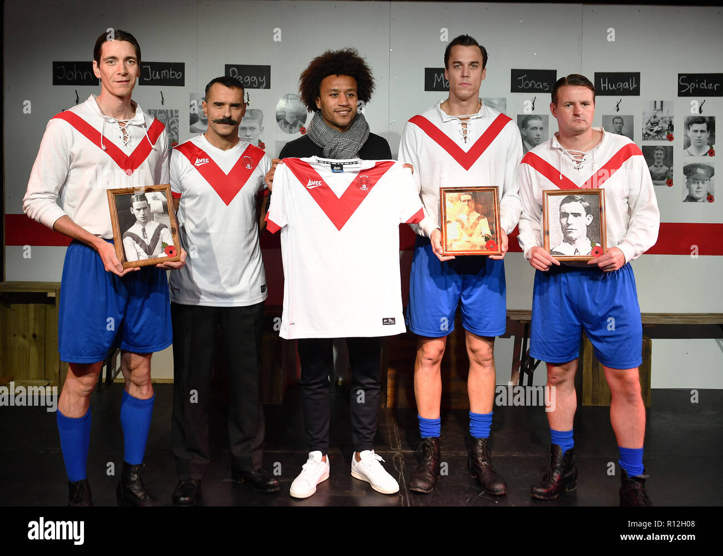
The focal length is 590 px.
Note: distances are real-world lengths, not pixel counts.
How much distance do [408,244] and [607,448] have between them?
2041mm

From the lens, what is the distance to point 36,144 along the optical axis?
15.0 ft

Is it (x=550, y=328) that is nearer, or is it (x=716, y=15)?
(x=550, y=328)

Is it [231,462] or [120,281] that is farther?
[231,462]

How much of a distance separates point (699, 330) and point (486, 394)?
8.77ft

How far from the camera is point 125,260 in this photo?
2.53 metres

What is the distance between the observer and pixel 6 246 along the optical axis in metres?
4.65

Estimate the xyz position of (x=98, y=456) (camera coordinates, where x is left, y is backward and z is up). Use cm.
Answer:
(152, -337, -102)

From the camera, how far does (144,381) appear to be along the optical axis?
2824mm

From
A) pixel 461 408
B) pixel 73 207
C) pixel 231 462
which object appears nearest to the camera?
pixel 73 207

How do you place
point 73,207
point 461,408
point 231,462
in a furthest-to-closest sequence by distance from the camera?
point 461,408
point 231,462
point 73,207

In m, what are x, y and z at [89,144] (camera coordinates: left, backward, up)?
(1.20, -2.58, 0.59)

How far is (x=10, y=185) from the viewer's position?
4613 mm

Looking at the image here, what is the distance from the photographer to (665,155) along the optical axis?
461 centimetres

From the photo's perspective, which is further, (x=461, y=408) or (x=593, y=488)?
(x=461, y=408)

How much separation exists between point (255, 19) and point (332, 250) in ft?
8.40

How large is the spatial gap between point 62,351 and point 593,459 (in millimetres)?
2900

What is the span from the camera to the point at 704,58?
4.55m

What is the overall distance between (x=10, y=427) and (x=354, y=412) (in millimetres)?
2417

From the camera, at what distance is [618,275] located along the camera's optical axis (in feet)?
9.01

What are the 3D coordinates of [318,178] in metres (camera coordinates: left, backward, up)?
(0.21, -2.84, 0.48)

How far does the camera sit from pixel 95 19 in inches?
176

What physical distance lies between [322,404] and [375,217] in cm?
98
